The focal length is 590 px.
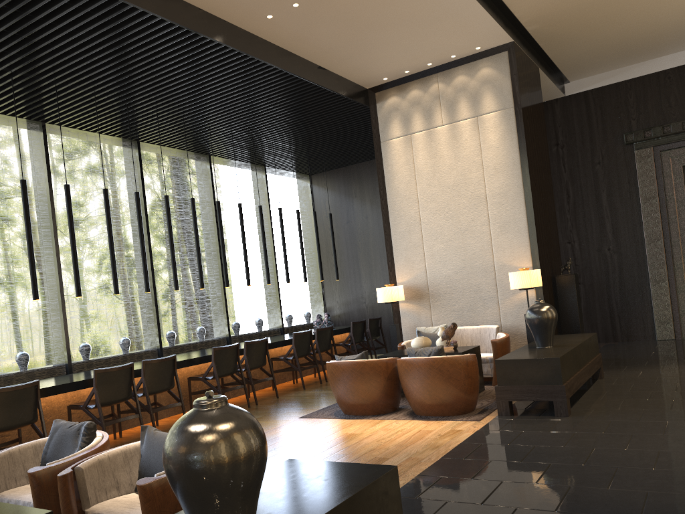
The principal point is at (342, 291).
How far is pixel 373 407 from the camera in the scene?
6058 millimetres

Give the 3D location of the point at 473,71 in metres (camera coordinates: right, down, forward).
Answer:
(1.70, -2.86, 7.70)

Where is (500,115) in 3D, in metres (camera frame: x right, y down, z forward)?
(2.01, -2.25, 7.54)

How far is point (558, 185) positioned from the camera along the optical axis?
10.1 m

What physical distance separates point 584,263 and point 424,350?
548 cm

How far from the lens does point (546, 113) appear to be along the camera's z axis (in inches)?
398

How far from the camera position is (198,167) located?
1006 cm

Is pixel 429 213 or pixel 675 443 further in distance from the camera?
pixel 429 213

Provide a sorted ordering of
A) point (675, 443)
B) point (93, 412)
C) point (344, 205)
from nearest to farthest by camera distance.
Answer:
point (675, 443)
point (93, 412)
point (344, 205)

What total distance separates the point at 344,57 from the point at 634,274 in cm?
580

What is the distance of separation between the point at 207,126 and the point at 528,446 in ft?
21.5

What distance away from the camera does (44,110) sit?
7342 mm

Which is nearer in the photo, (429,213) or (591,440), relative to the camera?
(591,440)

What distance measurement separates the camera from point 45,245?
25.5 ft

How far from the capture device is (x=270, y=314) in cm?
1159

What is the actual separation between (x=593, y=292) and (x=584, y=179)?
1888mm

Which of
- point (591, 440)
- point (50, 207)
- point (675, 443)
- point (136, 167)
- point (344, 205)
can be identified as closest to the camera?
point (675, 443)

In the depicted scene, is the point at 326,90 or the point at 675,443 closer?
the point at 675,443

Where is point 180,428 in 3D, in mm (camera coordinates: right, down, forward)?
(-466, 393, 1706)

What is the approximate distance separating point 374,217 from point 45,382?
727 cm

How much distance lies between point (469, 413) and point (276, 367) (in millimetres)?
4273

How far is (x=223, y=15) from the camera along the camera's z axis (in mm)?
5915

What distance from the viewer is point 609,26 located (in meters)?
7.79
